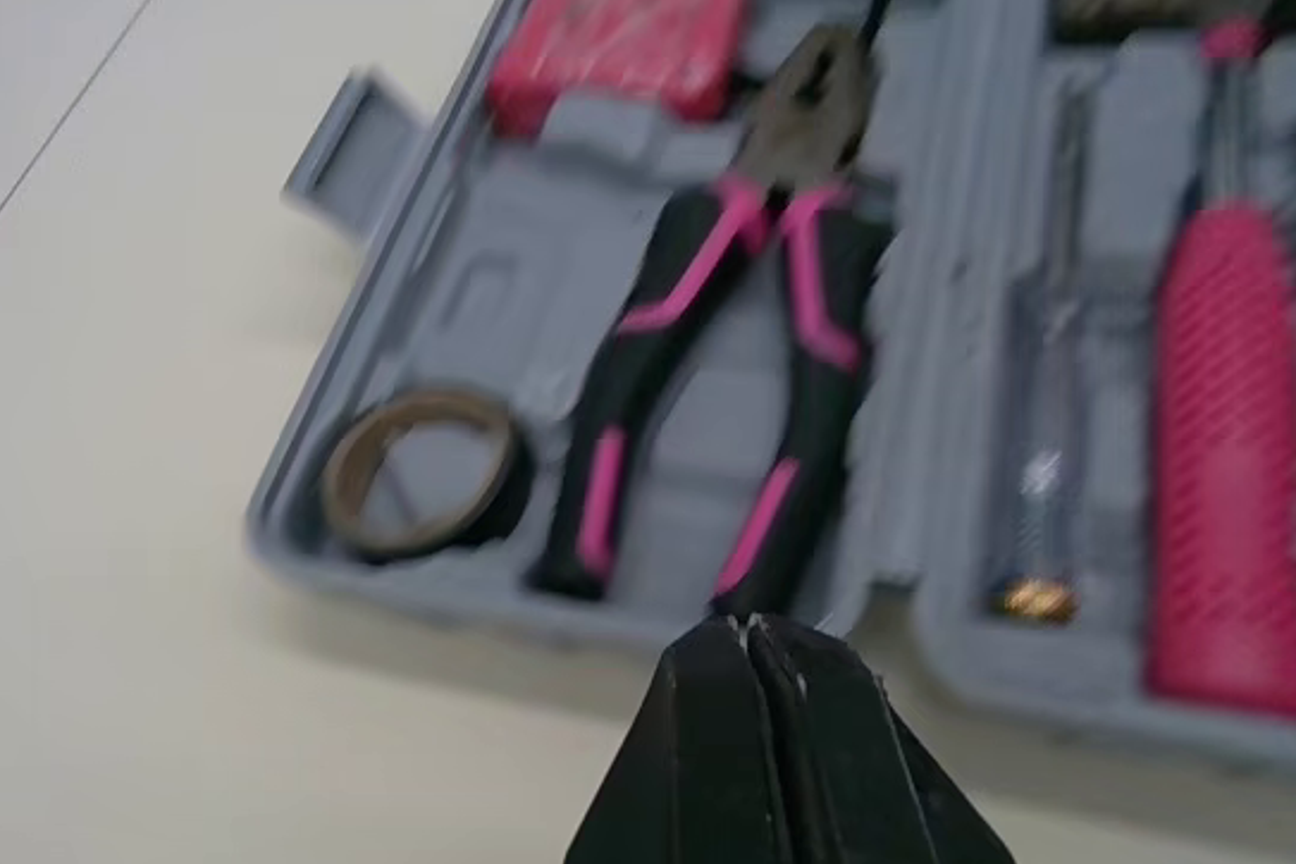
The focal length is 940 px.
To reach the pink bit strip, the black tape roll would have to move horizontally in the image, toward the right.
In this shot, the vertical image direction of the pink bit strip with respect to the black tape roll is up.
